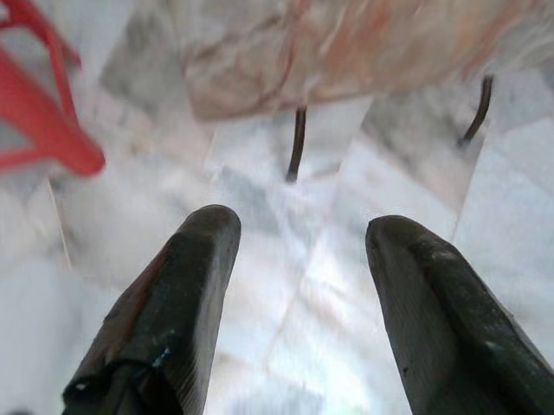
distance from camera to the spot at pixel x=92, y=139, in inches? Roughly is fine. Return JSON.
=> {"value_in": 30}
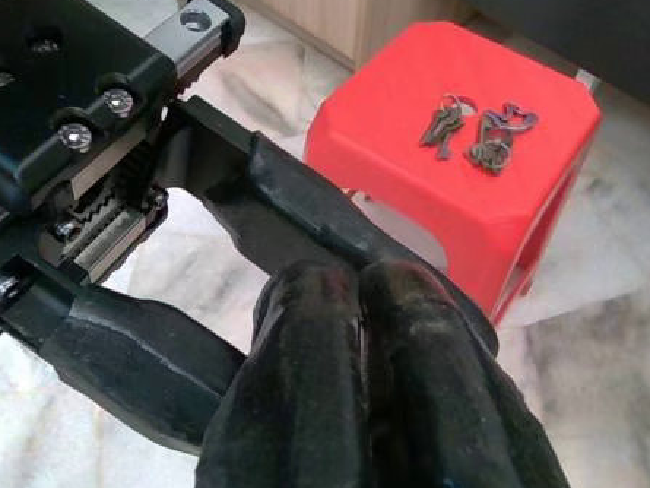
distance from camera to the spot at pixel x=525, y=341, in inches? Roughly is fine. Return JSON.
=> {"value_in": 38}
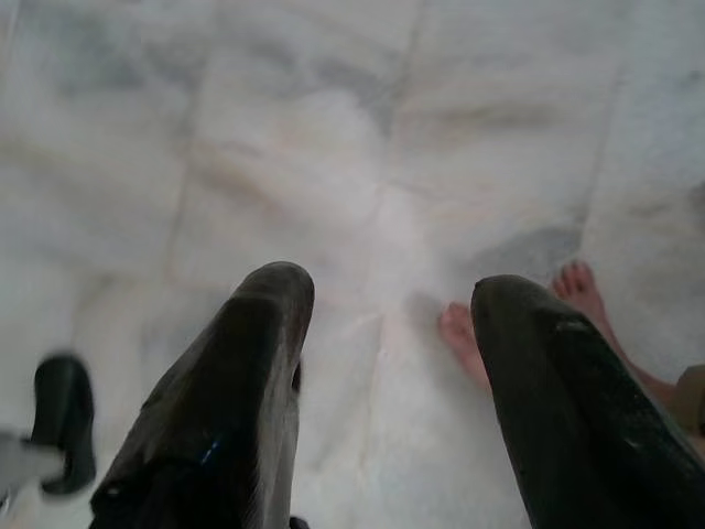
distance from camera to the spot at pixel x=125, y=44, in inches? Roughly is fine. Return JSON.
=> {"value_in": 25}
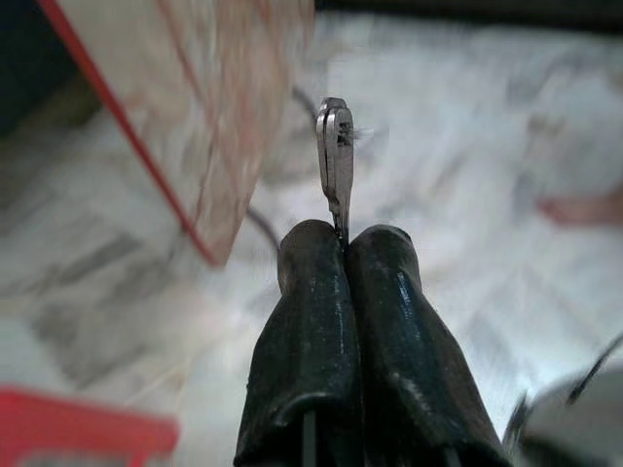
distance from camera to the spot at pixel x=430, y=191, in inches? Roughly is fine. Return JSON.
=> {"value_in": 43}
